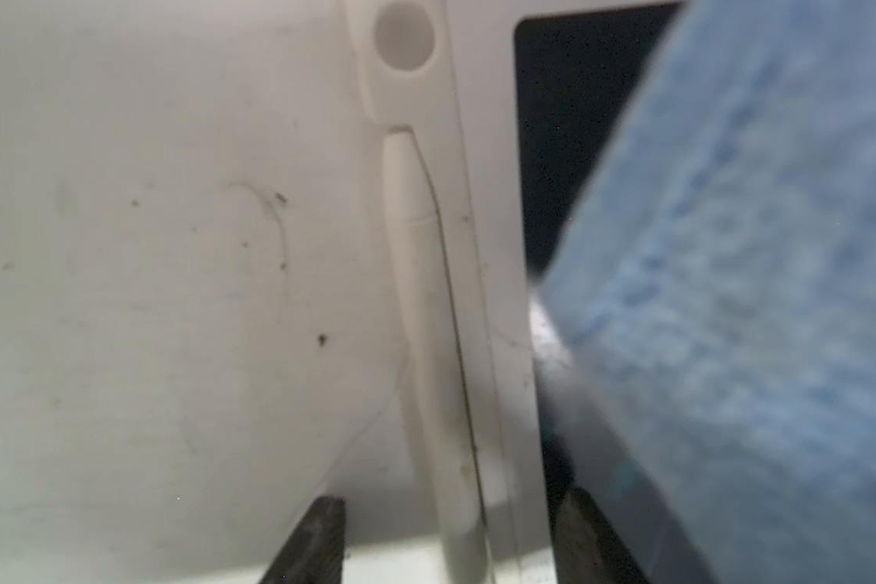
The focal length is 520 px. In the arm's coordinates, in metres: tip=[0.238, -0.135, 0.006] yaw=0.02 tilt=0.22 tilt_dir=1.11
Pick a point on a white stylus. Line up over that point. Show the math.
White stylus: at (412, 216)
Going straight down, the gripper lands at: (452, 514)
Error right in the picture ≈ -0.007 m
Error up in the picture ≈ 0.053 m
Picture right, in the arm's axes = (cos(yaw), sin(yaw)) = (cos(0.02), sin(0.02)) = (1.000, 0.020)
Picture up, in the arm's axes = (-sin(yaw), cos(yaw)) = (-0.020, 1.000)
Move = error right × picture right + error up × picture up = -0.007 × (1.000, 0.020) + 0.053 × (-0.020, 1.000) = (-0.008, 0.053) m
Target = tip + move = (0.238, -0.135) + (-0.008, 0.053) = (0.230, -0.082) m
Distance to move = √((-0.008)² + 0.053²) = 0.054 m
Already lined up (within 0.02 m)? 0.054 ≥ 0.02, so no
